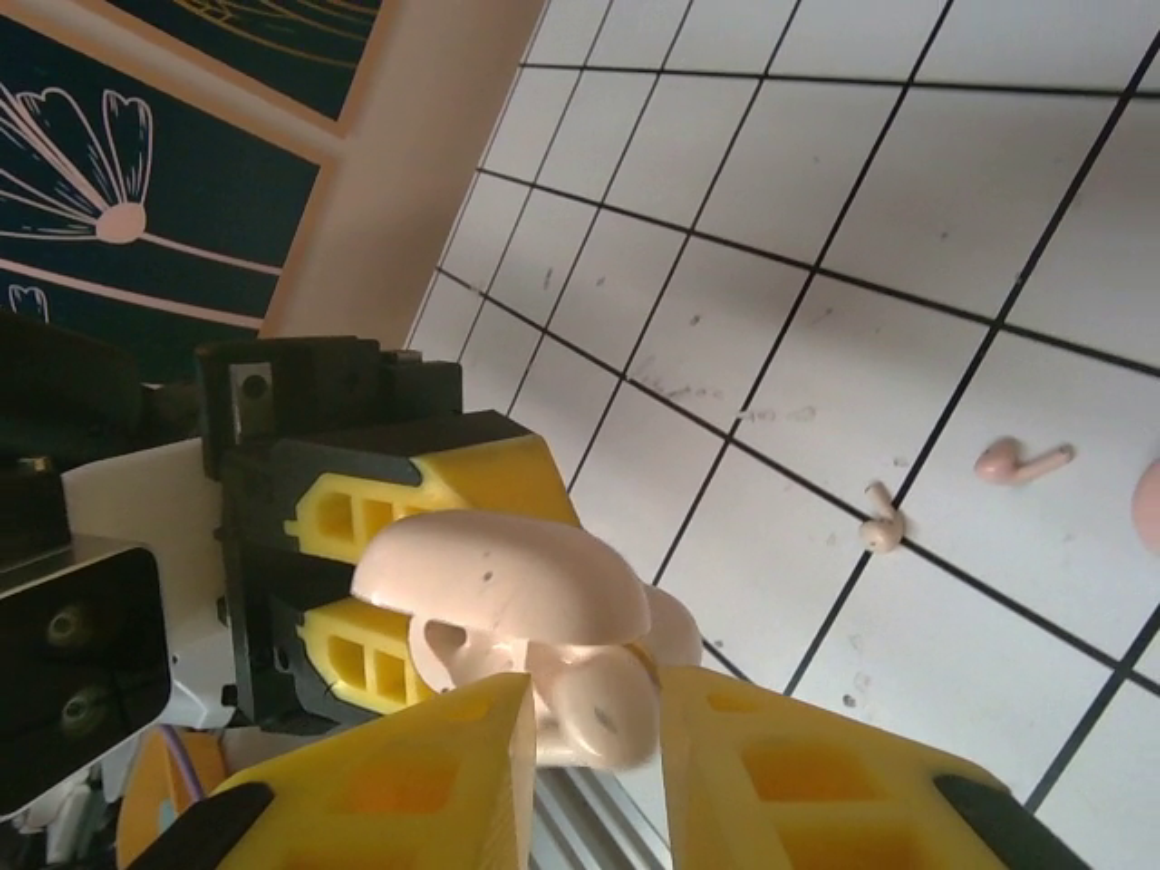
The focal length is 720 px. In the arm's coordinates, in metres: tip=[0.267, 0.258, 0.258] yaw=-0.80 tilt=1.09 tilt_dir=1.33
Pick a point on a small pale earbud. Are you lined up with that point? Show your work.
Small pale earbud: at (1001, 466)
Where the gripper would land if lowered straight down: (1091, 714)
Error right in the image ≈ -0.006 m
Error up in the image ≈ 0.093 m
Image right, in the arm's axes = (cos(yaw), sin(yaw)) = (cos(-0.80), sin(-0.80)) = (0.697, -0.717)
Image up, in the arm's axes = (-sin(yaw), cos(yaw)) = (0.717, 0.697)
Move = error right × image right + error up × image up = -0.006 × (0.697, -0.717) + 0.093 × (0.717, 0.697) = (0.062, 0.069) m
Goal = tip + move = (0.267, 0.258) + (0.062, 0.069) = (0.329, 0.327) m
Distance to move = √(0.062² + 0.069²) = 0.093 m
Lined up (within 0.02 m)? 0.093 ≥ 0.02, so no
